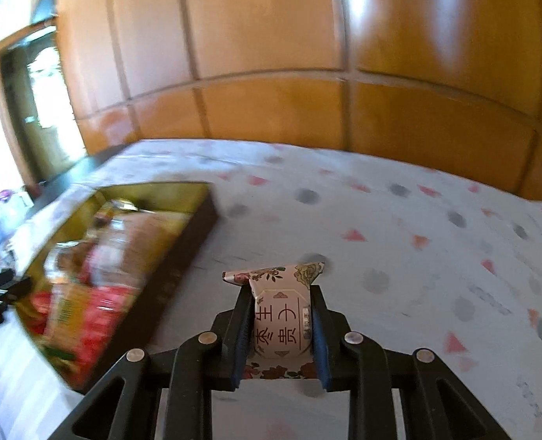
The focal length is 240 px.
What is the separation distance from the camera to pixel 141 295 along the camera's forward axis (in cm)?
17.9

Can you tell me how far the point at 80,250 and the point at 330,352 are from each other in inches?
13.44

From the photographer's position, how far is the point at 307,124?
18.36 inches

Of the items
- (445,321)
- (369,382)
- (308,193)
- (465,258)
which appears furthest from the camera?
(308,193)

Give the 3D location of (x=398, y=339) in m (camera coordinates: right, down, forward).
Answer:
(0.108, 0.102, 0.166)

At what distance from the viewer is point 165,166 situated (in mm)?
491

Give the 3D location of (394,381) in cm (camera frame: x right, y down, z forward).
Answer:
(3.9, 5.1, 5.7)

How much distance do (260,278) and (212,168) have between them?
37.3 cm

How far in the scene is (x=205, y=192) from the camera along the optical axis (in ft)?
0.907

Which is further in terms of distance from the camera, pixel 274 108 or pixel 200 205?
pixel 274 108

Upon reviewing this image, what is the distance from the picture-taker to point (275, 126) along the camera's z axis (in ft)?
1.662

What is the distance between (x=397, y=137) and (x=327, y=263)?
30.1 centimetres

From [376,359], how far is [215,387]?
0.051 m

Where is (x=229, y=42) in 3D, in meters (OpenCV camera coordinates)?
(-0.094, -0.391, 0.420)

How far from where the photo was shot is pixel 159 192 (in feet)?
1.073

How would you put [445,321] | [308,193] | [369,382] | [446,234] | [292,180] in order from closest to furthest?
1. [369,382]
2. [445,321]
3. [446,234]
4. [308,193]
5. [292,180]

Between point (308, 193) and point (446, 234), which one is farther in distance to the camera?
point (308, 193)

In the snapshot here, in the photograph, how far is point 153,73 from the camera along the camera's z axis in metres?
0.572

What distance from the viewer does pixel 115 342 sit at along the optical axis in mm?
145

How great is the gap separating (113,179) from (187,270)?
42.9 cm

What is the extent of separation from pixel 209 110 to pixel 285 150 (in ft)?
0.851

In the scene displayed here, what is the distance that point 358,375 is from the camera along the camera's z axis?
0.189ft

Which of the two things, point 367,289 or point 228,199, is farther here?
point 228,199
